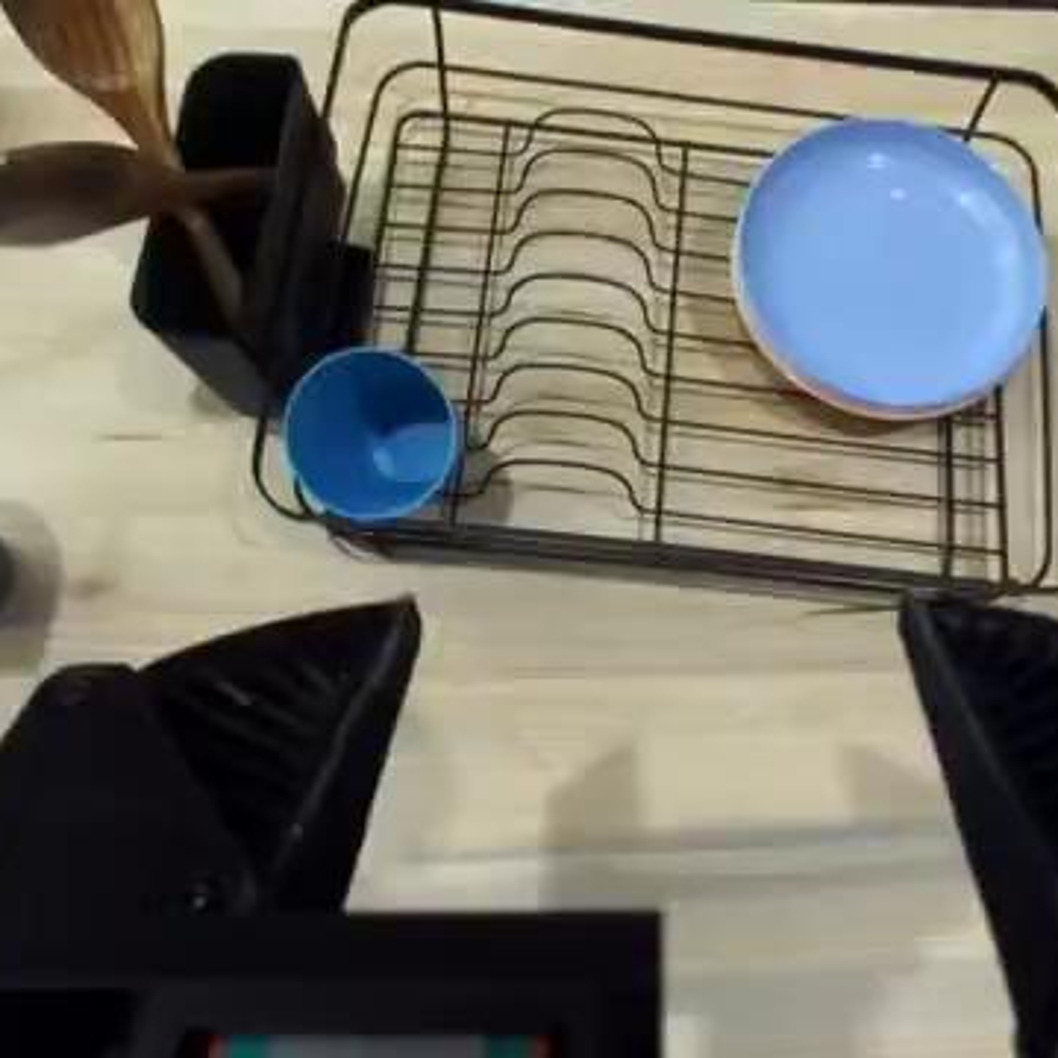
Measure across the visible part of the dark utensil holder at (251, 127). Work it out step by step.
Real size ≈ 16.8 cm
Opposite edges: (210, 59), (259, 411)
Size in the image = √((259 - 210)² + (411 - 59)²) = 355 px
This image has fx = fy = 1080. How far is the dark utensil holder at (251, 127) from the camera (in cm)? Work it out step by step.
Distance from the camera = focal length × real size / size in the image = 1080 × 16.8 / 355 = 51.1 cm
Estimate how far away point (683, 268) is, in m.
0.644
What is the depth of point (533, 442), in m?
0.601
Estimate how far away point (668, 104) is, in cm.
68.0
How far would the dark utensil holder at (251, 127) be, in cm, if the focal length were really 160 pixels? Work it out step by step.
Distance from the camera = focal length × real size / size in the image = 160 × 16.8 / 355 = 7.6 cm
